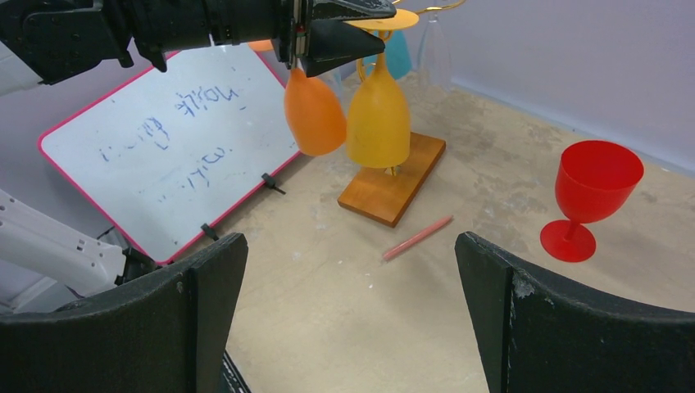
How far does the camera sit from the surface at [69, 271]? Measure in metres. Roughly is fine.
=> 0.45
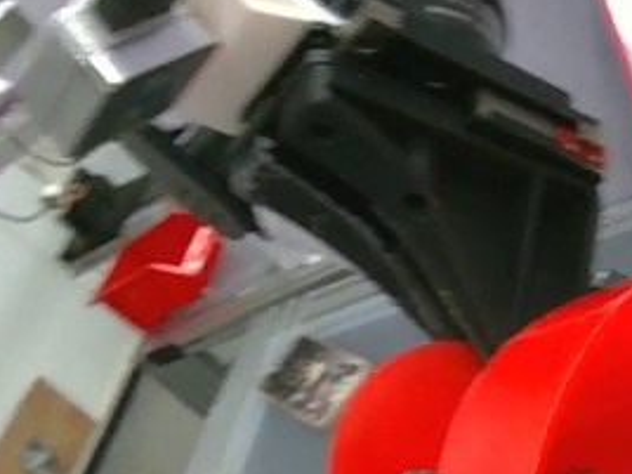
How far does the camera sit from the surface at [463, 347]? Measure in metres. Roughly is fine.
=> 0.30
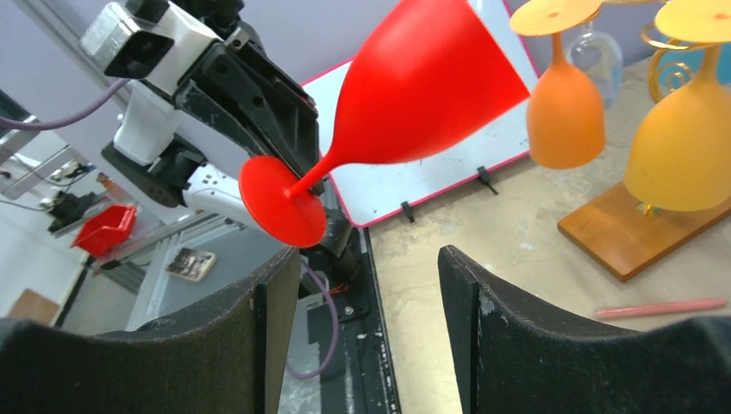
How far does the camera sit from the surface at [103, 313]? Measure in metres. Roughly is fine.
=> 2.30
